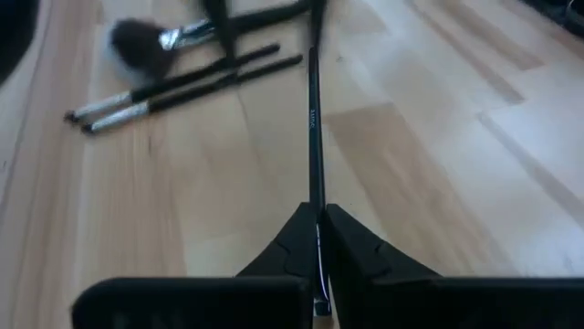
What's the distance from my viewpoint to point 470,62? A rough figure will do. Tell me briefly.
Maybe 0.22 m.
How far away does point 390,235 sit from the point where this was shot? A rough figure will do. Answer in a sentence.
Point 390,235 sits about 0.14 m away.
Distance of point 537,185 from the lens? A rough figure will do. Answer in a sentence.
I'd estimate 0.15 m.
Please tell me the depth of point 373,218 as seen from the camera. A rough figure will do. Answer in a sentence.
I'd estimate 0.14 m.
